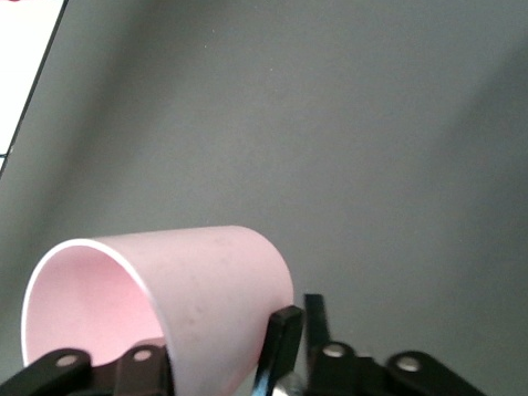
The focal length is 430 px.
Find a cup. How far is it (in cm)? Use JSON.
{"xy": [210, 278], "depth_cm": 13.4}
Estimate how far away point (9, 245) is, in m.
0.76
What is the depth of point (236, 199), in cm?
58.9
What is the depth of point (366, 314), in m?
0.57
